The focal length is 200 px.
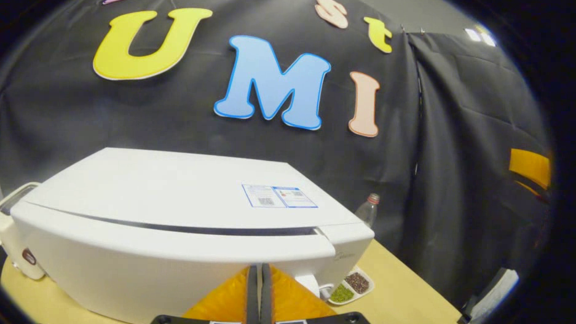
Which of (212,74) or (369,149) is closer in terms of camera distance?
(212,74)

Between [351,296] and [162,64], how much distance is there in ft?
2.669

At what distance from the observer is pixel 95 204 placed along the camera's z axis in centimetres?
11.5

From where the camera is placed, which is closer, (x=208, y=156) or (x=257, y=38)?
(x=208, y=156)

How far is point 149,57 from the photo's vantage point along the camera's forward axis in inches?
14.08

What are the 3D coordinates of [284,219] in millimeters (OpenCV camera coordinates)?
(-3, 66, 192)

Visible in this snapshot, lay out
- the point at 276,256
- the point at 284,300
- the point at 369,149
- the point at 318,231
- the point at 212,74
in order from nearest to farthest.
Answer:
1. the point at 284,300
2. the point at 276,256
3. the point at 318,231
4. the point at 212,74
5. the point at 369,149

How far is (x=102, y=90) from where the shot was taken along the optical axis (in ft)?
1.019

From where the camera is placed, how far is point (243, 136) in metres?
0.544

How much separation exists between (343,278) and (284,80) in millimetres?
588

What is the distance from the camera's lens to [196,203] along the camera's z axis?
0.180m

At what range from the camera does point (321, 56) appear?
2.015 feet

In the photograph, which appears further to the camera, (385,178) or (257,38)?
(385,178)

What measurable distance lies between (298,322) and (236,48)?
0.645 m

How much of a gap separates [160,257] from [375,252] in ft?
2.166

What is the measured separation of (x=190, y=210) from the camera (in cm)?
16.4

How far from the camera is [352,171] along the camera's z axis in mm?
737

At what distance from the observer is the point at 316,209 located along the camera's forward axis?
23.2cm

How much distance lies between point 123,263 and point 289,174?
296mm

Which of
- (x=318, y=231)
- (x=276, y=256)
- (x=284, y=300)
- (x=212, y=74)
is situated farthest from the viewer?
(x=212, y=74)

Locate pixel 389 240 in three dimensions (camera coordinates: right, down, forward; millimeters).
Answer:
(551, 436, 855)

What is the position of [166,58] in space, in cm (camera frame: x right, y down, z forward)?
(-30.4, -33.3, 38.3)

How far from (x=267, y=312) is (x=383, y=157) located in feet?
2.781
